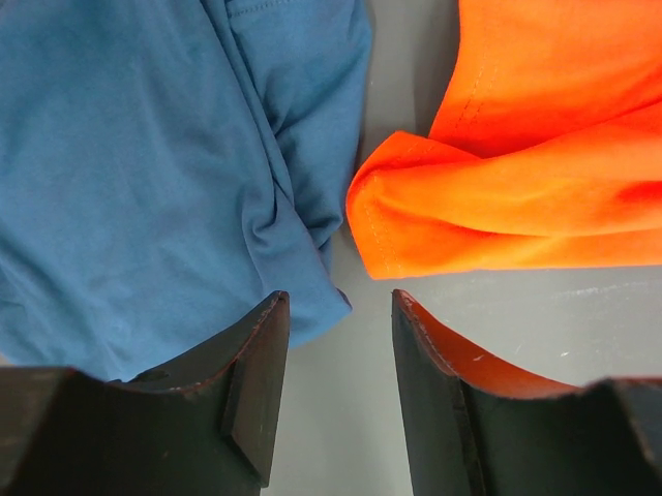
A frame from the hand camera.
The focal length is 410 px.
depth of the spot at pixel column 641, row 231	193 millimeters
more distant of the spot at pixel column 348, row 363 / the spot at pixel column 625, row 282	The spot at pixel column 348, row 363
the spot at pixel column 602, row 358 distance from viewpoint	239 millimeters
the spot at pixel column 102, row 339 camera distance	239 millimeters
